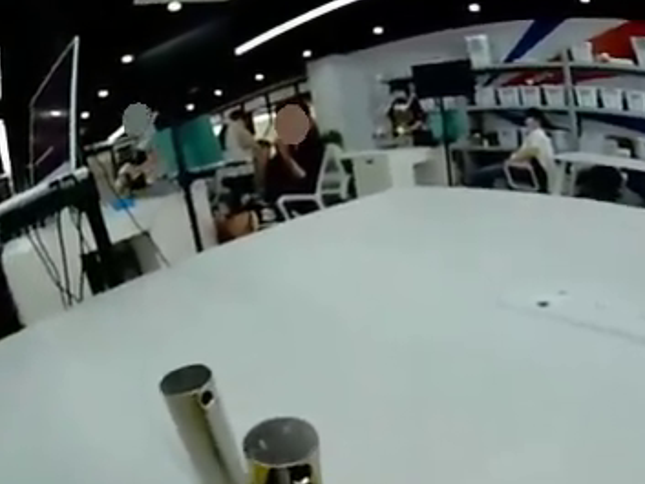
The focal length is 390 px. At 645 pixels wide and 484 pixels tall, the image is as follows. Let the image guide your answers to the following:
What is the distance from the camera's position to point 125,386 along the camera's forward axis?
23.2 centimetres

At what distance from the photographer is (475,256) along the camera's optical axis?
1.335 ft

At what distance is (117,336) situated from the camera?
317mm

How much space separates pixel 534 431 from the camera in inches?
5.90

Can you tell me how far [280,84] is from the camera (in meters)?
5.718

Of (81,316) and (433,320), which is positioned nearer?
(433,320)

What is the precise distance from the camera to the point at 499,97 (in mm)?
4627

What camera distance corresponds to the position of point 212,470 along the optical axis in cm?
12.1

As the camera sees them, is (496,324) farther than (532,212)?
No

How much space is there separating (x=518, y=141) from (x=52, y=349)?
17.563 feet

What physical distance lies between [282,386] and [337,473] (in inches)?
3.13

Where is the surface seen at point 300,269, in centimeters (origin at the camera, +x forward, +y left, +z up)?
(43.0, 2.4, -3.0)

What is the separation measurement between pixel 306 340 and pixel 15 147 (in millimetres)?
5268

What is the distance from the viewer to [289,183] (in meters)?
2.392

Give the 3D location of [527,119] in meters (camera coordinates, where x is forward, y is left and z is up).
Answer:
(4.045, -2.455, 1.567)

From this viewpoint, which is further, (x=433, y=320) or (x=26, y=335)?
(x=26, y=335)

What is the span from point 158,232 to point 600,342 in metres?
2.060

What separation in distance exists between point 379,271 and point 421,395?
20.7 cm

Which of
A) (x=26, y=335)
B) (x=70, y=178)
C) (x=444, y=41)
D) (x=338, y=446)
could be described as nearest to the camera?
(x=338, y=446)

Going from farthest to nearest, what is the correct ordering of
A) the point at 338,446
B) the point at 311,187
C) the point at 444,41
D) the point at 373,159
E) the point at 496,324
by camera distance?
the point at 444,41 → the point at 373,159 → the point at 311,187 → the point at 496,324 → the point at 338,446

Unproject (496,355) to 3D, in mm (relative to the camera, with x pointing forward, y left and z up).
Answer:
(219, -111, -65)

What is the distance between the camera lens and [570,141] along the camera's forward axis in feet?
13.196

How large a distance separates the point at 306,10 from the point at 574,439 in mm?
5103
